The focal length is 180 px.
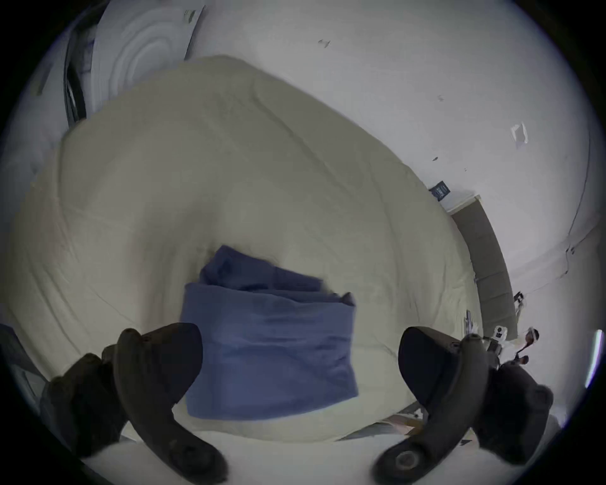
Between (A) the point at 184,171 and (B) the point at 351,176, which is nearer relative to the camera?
(A) the point at 184,171

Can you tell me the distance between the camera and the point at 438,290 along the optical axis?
1.656 feet

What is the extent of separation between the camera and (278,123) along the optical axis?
0.410 metres

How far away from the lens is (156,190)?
0.200 m

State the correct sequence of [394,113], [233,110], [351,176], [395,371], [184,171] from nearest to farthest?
[184,171]
[395,371]
[233,110]
[351,176]
[394,113]

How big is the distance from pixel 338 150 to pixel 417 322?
1.791 ft

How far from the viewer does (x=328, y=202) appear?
0.366 m

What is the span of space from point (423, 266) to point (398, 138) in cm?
80.2

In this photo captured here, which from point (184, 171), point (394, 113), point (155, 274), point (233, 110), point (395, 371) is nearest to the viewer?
point (155, 274)

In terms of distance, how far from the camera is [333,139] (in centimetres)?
53.0

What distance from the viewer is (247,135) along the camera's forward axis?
33.2 centimetres

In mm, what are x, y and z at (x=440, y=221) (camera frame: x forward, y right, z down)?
(857, 814, -130)

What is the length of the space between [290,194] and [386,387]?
0.433 meters

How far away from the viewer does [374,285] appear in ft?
1.120

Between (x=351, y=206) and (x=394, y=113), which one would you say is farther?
(x=394, y=113)

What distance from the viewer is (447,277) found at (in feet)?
1.980

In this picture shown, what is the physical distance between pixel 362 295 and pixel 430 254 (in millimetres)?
459

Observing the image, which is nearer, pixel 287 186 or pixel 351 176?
pixel 287 186

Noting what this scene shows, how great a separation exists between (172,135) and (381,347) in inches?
22.61

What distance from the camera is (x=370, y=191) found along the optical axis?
492mm

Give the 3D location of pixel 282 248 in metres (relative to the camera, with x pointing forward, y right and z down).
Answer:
(0.272, -0.031, 0.009)

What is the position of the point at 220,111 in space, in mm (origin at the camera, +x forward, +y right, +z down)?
(323, -199, -314)

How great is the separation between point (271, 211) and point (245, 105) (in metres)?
0.354
